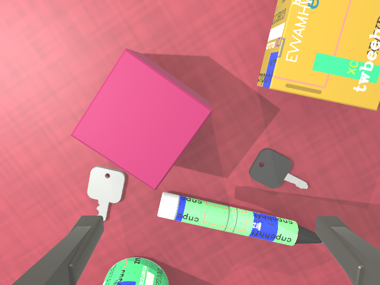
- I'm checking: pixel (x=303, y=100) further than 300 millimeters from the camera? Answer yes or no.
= No.
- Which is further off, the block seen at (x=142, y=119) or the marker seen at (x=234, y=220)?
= marker
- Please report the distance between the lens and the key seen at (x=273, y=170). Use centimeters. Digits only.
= 24.1
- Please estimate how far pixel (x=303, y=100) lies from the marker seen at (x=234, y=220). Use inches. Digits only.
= 4.0
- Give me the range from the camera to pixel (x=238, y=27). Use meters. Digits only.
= 0.220
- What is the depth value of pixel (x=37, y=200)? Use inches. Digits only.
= 9.8
